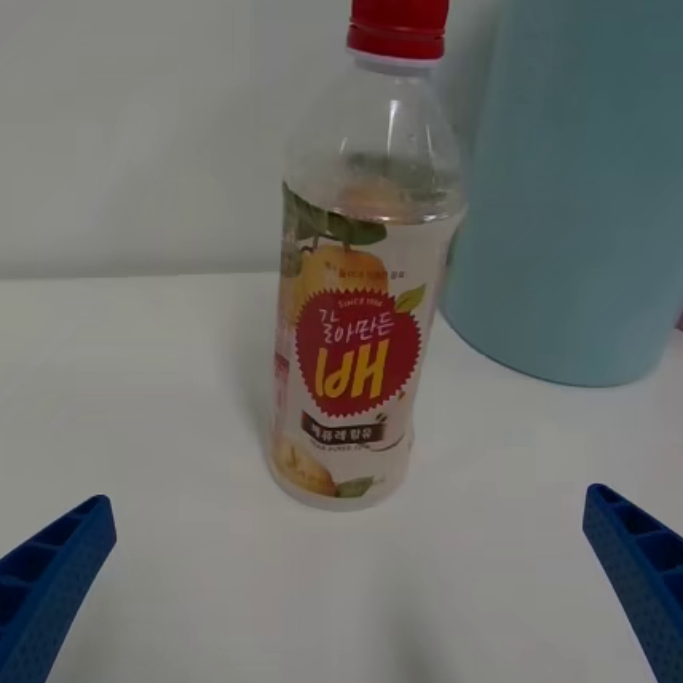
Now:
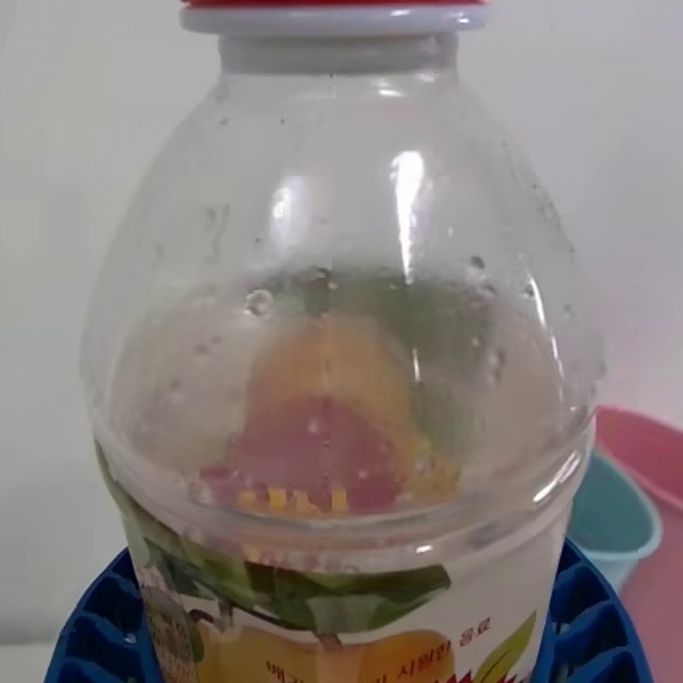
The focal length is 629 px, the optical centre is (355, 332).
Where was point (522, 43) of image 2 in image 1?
out of view
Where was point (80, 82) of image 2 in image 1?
out of view
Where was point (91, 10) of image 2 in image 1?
out of view
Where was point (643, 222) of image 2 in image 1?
out of view
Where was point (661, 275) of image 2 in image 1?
out of view
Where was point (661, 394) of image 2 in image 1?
out of view
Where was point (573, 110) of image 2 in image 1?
out of view
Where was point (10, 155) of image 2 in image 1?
out of view
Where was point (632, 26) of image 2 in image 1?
out of view
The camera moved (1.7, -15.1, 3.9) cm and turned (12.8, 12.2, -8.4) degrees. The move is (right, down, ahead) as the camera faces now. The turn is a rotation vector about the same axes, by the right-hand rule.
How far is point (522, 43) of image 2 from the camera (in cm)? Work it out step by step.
In image 1: out of view, so can't triangulate
Estimated depth ≈ 34.3 cm
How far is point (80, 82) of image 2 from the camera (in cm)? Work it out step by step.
In image 1: out of view, so can't triangulate
Estimated depth ≈ 28.1 cm
